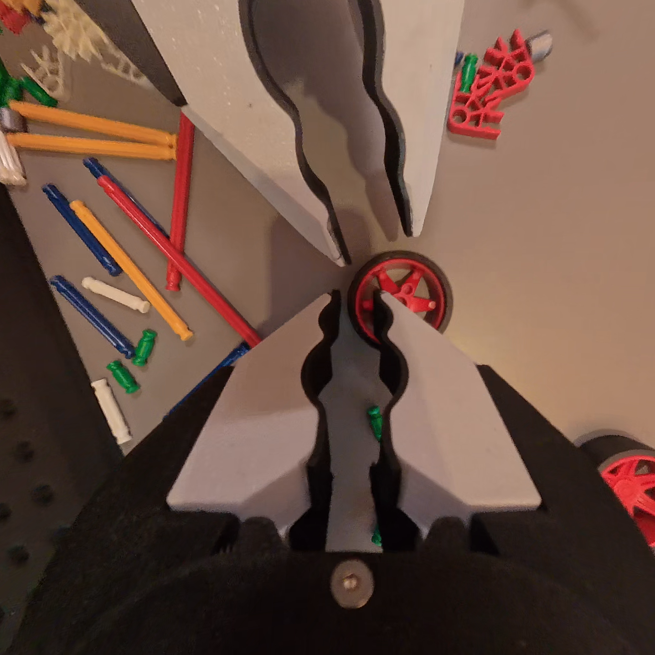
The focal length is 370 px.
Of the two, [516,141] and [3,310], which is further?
[3,310]

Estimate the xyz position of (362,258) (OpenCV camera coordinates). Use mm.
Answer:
(18, -33, 174)

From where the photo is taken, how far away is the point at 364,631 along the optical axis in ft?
0.146

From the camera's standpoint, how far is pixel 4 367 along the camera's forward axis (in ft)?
0.599

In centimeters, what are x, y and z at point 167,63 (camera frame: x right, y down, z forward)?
(-3.5, -5.9, 8.5)

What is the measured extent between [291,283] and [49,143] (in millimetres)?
136

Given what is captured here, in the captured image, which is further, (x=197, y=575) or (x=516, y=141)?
(x=516, y=141)

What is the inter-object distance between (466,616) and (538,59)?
20.3cm

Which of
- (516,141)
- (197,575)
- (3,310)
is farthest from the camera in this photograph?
(3,310)

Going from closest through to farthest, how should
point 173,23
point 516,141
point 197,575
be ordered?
point 197,575, point 173,23, point 516,141

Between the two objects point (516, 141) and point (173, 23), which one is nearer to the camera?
point (173, 23)

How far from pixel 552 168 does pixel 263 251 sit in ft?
0.456

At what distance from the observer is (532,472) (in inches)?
2.57

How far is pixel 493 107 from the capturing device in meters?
0.158

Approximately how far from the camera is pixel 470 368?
9.1 centimetres

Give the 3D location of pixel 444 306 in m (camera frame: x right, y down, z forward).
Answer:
(0.054, -0.009, 0.162)

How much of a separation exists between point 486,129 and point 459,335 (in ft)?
0.302

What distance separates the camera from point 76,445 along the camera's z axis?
7.20 inches

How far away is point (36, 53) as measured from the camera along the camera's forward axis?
19.8 centimetres

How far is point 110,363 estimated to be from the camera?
0.626 feet

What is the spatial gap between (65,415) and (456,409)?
0.605ft

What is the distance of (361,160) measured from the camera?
0.567ft

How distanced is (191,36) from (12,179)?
16.9 centimetres
